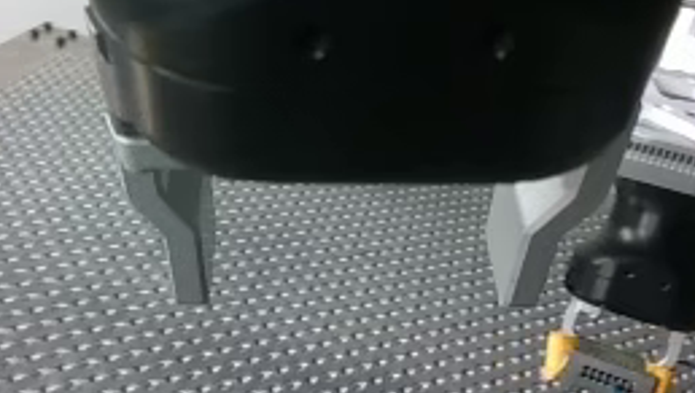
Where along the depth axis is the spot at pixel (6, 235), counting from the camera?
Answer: Approx. 567 millimeters.
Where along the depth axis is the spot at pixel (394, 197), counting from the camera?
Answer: Approx. 766 millimeters.
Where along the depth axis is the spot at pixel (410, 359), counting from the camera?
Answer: Approx. 562 millimeters.
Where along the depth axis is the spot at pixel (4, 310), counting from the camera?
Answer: Approx. 500 millimeters.
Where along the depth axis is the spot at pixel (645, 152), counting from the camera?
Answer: Approx. 394 millimeters.
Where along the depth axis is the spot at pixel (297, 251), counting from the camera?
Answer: Approx. 645 millimeters.
